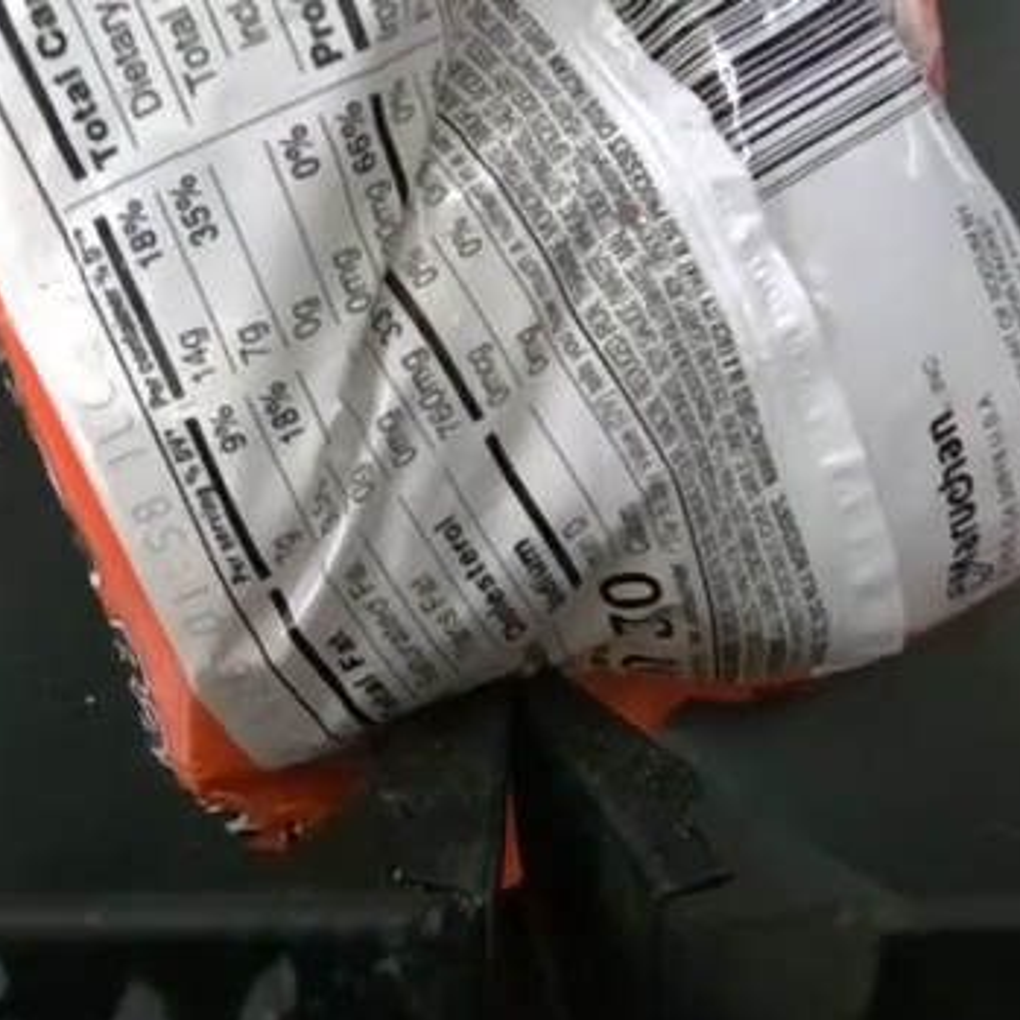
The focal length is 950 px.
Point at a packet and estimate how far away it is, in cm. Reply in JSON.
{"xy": [545, 346], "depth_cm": 8.4}
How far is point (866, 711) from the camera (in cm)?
12.7
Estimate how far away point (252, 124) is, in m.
0.08
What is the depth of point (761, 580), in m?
0.09
